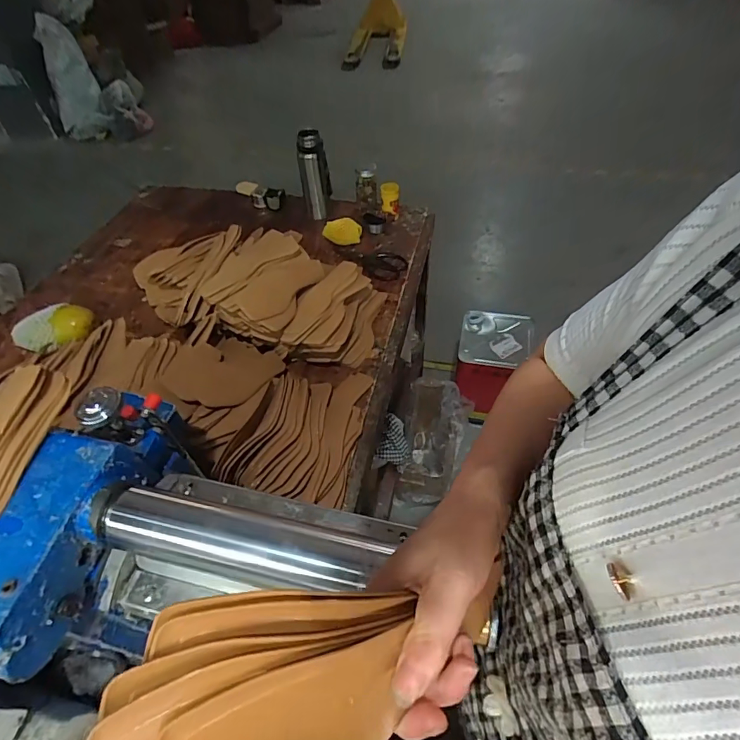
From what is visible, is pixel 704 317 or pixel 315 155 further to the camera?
pixel 315 155

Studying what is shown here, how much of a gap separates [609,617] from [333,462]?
51.6 centimetres

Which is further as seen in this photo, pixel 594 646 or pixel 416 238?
pixel 416 238

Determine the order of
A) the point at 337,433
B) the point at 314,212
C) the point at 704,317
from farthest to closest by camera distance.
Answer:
1. the point at 314,212
2. the point at 337,433
3. the point at 704,317

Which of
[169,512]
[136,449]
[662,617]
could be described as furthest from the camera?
[136,449]

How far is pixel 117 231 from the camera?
3.949 feet

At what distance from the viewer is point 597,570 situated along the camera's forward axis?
0.223 m

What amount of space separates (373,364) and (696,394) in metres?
0.690

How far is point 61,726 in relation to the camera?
0.430 metres

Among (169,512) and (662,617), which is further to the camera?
(169,512)

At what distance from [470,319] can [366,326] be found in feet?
2.002

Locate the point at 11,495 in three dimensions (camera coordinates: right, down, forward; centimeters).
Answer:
(-30.1, 10.5, 37.3)

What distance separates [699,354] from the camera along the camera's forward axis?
0.211 metres

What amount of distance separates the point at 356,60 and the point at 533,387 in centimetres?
255.8

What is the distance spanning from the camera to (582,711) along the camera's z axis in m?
0.210

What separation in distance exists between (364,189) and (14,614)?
3.437 ft

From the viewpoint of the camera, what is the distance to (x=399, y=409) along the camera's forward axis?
1.454 m

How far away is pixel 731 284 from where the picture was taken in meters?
0.211

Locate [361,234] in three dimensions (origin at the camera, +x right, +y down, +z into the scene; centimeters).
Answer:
(-2.2, -33.4, 109.5)

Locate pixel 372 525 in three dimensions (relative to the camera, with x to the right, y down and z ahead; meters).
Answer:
(0.002, 0.149, 0.425)

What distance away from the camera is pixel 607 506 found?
22.5cm

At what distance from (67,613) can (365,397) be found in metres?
0.540

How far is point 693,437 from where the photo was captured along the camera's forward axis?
0.196 m
